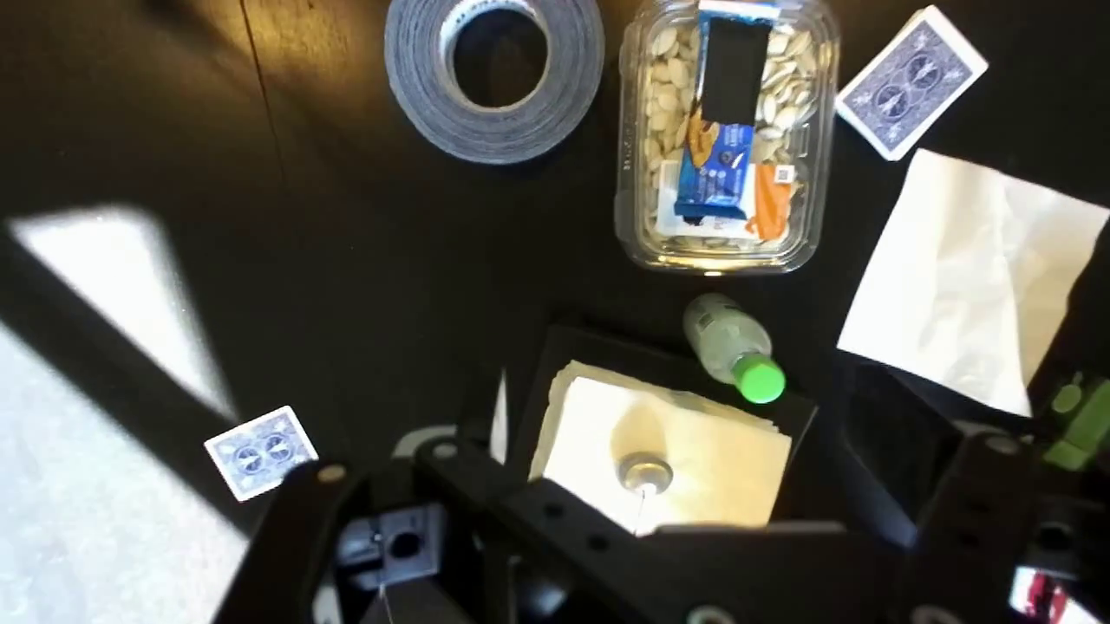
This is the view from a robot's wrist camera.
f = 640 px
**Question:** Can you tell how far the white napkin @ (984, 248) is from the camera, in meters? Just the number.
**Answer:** 0.483

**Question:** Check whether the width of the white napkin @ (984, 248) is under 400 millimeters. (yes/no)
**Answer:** yes

